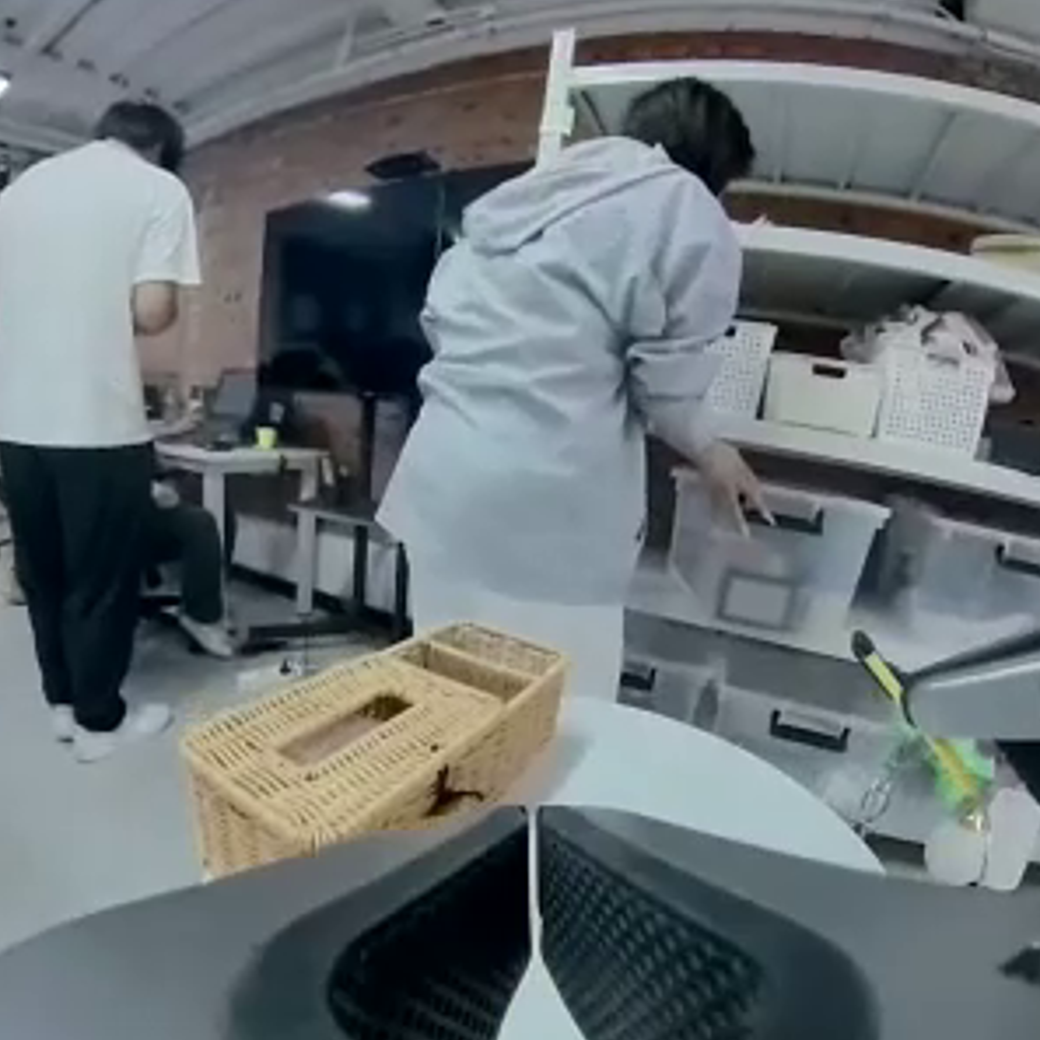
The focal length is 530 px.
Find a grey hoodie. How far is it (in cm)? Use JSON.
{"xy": [586, 292], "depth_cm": 61.9}
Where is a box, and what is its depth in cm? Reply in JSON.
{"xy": [810, 390], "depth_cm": 102.6}
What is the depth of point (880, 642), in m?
1.076
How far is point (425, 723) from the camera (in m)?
0.330
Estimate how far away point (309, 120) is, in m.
2.110
